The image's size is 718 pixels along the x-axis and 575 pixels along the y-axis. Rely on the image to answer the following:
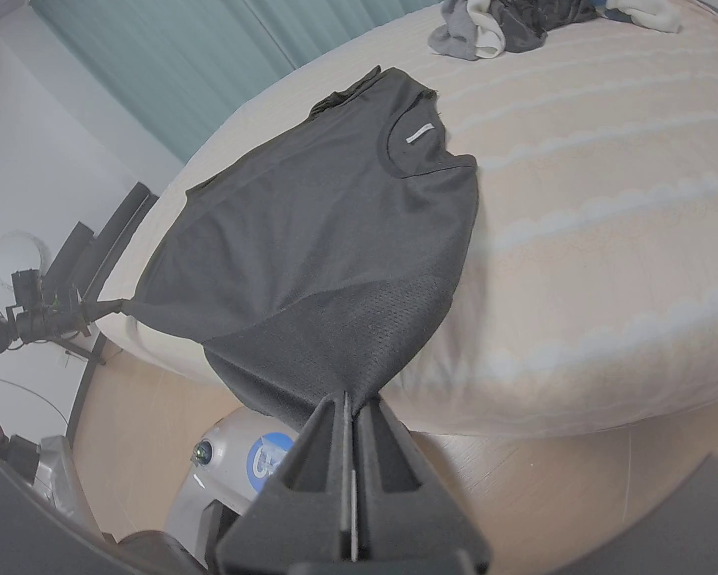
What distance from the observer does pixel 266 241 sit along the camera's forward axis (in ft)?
0.858

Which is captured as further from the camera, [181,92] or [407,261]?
[181,92]

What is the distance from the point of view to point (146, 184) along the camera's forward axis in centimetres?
181.0

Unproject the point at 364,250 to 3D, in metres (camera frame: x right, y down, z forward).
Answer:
(0.004, -0.027, 0.187)

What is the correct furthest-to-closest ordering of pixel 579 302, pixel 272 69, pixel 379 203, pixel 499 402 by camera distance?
pixel 272 69 → pixel 379 203 → pixel 499 402 → pixel 579 302

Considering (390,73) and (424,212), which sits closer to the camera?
(424,212)

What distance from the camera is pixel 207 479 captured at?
343 mm

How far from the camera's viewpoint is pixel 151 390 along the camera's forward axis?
3.359 feet

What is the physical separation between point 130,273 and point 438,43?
904 mm

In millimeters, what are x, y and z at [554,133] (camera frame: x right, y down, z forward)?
(169, -125, 164)

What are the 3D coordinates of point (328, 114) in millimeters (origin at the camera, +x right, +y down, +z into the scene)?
(-50, -296, 381)

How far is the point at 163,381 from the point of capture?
101.3 centimetres

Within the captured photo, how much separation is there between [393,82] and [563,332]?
1.299ft

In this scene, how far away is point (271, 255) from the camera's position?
0.244m

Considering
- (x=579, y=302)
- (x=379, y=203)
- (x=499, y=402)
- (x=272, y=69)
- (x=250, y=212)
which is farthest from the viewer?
(x=272, y=69)

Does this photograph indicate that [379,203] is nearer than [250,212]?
Yes

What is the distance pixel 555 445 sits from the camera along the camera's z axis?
365mm

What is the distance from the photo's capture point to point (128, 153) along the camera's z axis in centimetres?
160.6

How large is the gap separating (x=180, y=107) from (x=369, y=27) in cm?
164.0

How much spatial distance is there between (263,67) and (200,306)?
1.843 meters

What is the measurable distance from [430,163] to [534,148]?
0.090m

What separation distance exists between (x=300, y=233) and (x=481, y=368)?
189 mm

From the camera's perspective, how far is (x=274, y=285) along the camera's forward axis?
221 millimetres
